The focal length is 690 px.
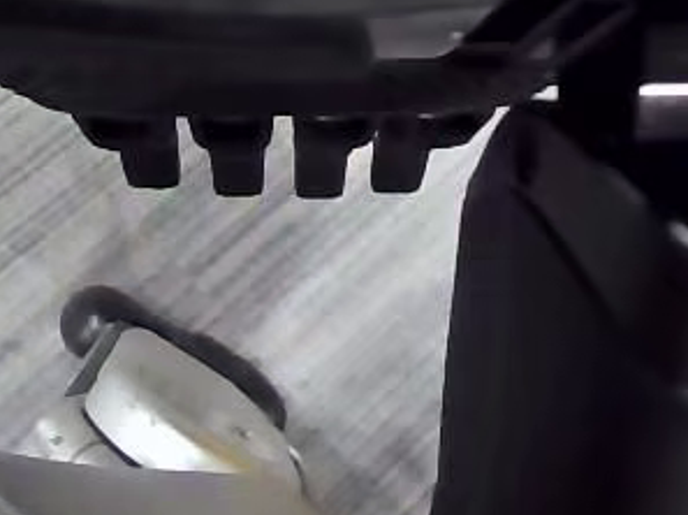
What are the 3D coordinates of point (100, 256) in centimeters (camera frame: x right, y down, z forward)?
(-20.0, -0.1, 55.0)

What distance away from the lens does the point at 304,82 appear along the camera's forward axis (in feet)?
0.224

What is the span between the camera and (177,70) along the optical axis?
0.063m

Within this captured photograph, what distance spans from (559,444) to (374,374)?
566 mm

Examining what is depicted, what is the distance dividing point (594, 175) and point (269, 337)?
54.8cm

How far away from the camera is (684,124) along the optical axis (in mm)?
49

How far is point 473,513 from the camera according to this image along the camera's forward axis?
0.229 ft

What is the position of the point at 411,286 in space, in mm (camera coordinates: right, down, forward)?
(57, 26, 615)

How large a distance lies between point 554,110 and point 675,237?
1.8 cm

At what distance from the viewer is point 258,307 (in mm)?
583

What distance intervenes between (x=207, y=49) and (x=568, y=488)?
4.3cm

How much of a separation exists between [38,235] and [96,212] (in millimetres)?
49

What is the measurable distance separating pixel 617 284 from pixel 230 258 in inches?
21.24

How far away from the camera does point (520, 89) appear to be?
0.221ft

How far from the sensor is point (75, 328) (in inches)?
21.15

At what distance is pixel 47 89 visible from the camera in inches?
2.98

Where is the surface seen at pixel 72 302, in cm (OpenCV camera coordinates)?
(-22.0, 3.7, 54.4)

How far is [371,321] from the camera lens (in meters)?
0.608
